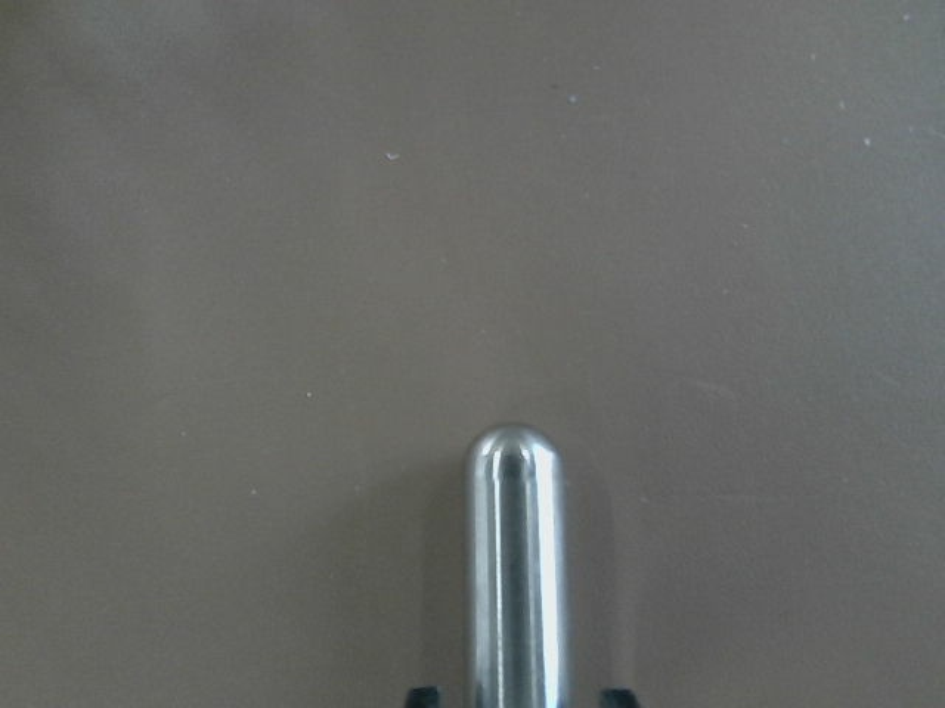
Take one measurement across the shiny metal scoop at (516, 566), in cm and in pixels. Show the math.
Physical size ≈ 2.4 cm
Edge pixels: (469, 566), (565, 566)
Apparent size = 565 - 469 = 96 px
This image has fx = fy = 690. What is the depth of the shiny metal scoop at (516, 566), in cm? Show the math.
Distance from the camera = focal length × physical size / apparent size = 690 × 2.4 / 96 = 17.2 cm
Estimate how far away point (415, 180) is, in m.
0.187
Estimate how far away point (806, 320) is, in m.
0.177
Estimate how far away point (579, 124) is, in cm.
18.7
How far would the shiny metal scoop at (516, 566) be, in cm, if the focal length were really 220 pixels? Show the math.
Distance from the camera = focal length × physical size / apparent size = 220 × 2.4 / 96 = 5.5 cm
